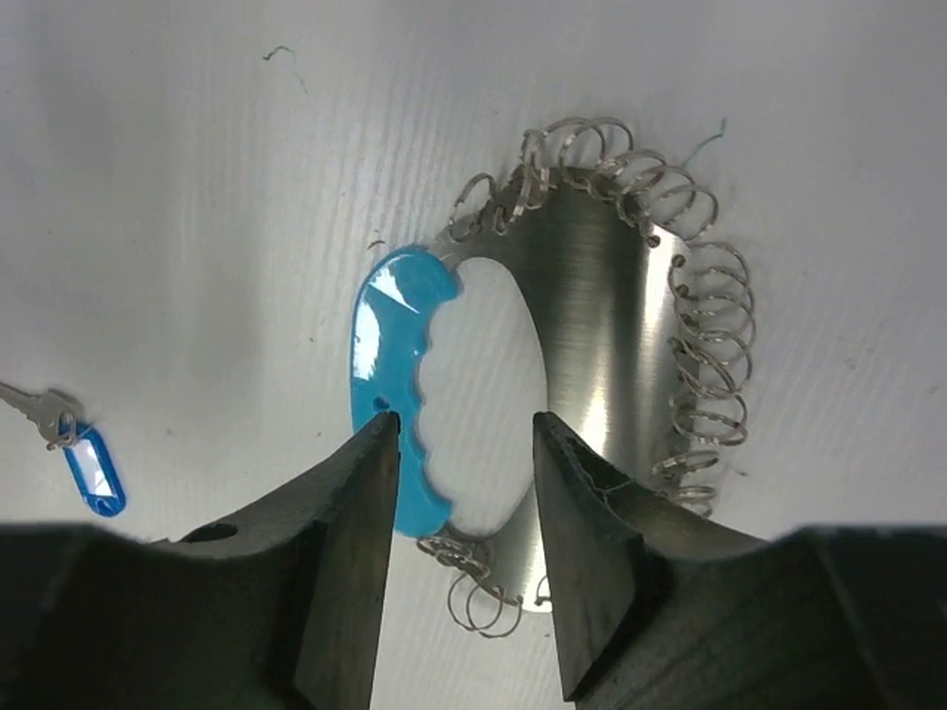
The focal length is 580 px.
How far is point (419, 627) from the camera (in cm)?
25.8
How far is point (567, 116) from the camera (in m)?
0.172
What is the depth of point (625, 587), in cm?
6.1
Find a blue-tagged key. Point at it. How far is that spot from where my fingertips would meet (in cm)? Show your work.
Where the fingertips would meet: pixel (466, 422), depth ≈ 14.9 cm
Blue-tagged key: pixel (51, 410), depth ≈ 25.3 cm
Ahead = object depth − fingertip depth = 25.3 − 14.9 = 10.4 cm
Right of the fingertips ≈ -18.5 cm
Down from the fingertips ≈ 0.7 cm
Straight-line distance = √(ahead² + right² + down²) = √(10.4² + (-18.5)² + 0.7²) = 21.2 cm
